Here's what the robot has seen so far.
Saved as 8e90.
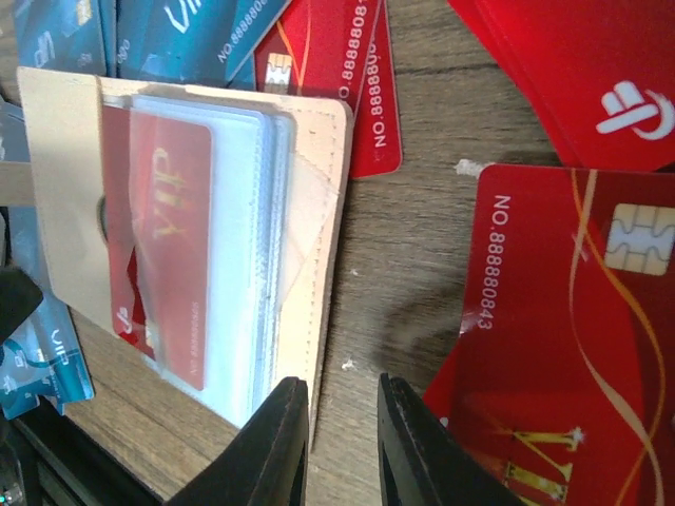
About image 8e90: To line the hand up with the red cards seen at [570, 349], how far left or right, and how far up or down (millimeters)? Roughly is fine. 42 mm right, 24 mm up
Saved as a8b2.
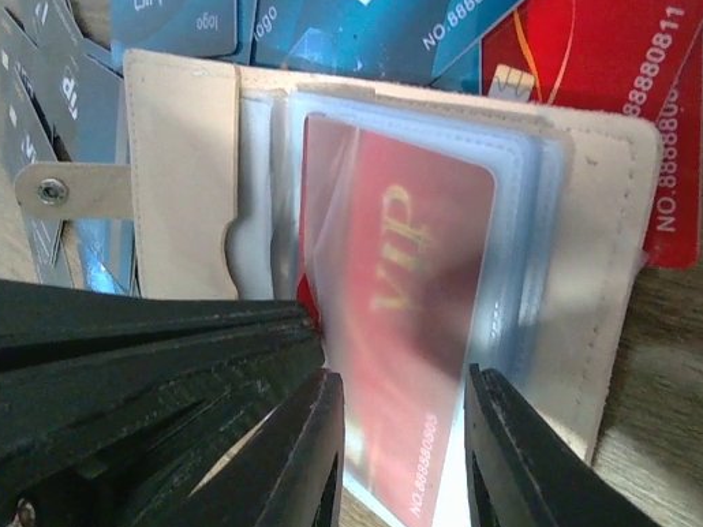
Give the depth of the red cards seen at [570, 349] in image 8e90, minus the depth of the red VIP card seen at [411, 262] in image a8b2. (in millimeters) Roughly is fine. -31 mm
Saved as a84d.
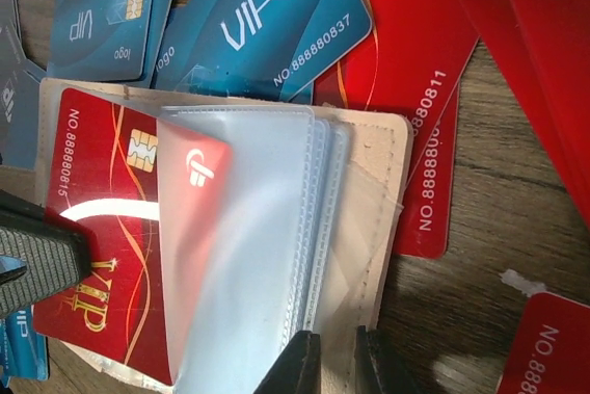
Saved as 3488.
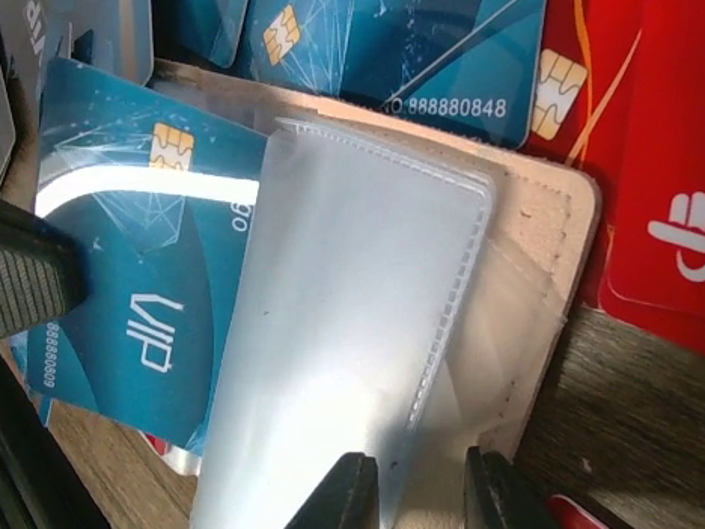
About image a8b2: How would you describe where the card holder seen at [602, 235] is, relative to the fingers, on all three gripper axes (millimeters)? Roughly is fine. 32 mm right, 31 mm up, 5 mm forward
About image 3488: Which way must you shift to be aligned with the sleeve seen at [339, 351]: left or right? left
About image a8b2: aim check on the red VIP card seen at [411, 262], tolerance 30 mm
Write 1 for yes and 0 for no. 1
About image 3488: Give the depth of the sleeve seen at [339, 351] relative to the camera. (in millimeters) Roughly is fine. 104 mm
